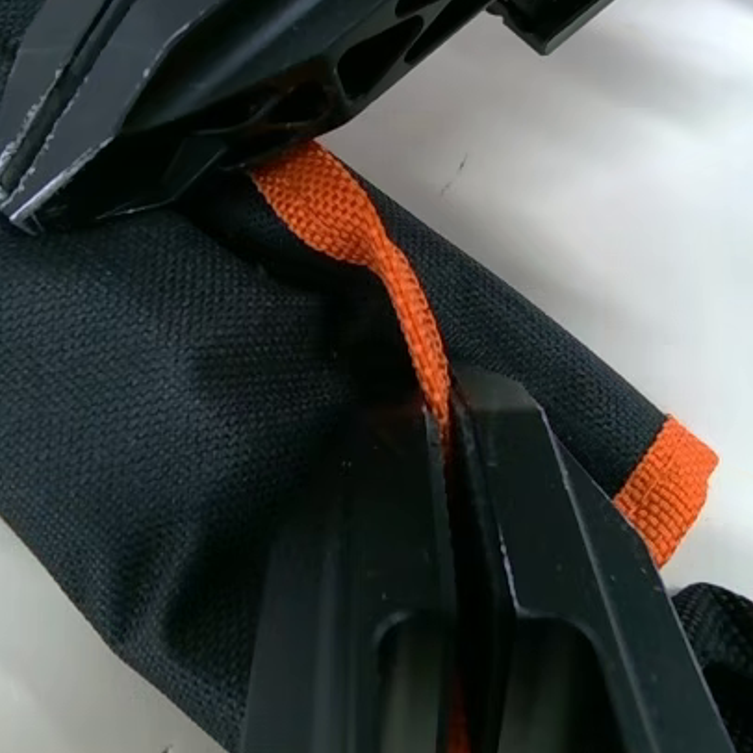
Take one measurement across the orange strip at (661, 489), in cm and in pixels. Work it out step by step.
Actual span ≈ 1.0 cm
Opposite edges: (634, 471), (698, 513)
Span in the image = √((698 − 634)² + (513 − 471)²) = 77 px
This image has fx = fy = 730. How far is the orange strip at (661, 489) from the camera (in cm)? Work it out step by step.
Distance from the camera = focal length × actual span ÷ span in the image = 730 × 1.0 ÷ 77 = 9.5 cm
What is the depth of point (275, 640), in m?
0.058
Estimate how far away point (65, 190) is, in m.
0.083
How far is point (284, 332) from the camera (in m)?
0.095
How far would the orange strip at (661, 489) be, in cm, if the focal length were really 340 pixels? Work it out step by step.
Distance from the camera = focal length × actual span ÷ span in the image = 340 × 1.0 ÷ 77 = 4.4 cm
